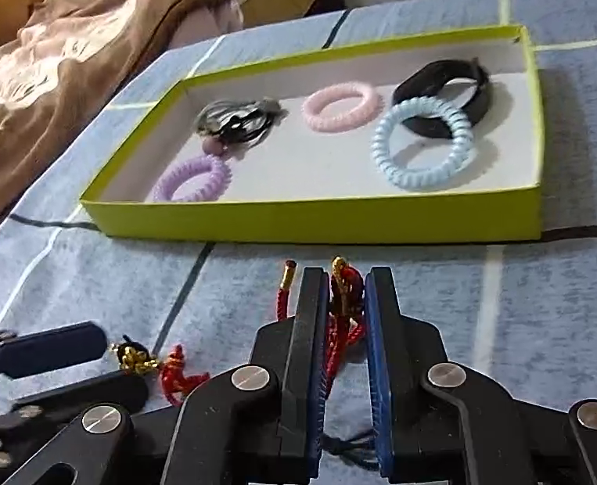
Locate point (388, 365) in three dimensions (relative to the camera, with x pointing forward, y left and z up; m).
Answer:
(0.085, -0.016, -0.023)

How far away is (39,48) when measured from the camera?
1256 mm

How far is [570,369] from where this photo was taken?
15.2 centimetres

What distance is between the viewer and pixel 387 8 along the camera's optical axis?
1.331ft

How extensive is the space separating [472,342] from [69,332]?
174 millimetres

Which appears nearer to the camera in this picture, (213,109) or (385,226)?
(385,226)

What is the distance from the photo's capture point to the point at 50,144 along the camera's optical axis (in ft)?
2.194

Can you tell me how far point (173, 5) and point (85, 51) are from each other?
32.8 cm

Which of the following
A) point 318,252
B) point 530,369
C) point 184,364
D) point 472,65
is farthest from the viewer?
point 472,65

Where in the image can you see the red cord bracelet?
[336,332]

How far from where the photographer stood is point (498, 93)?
26.8 centimetres

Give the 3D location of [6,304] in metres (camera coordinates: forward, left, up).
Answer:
(0.309, 0.216, -0.054)

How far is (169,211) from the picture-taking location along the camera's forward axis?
0.262m

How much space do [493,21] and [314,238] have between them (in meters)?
0.236

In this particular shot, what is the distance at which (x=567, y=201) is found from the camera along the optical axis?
19.8cm

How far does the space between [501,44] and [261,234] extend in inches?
7.50

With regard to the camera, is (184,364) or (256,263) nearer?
(184,364)

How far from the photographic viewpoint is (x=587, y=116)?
226mm
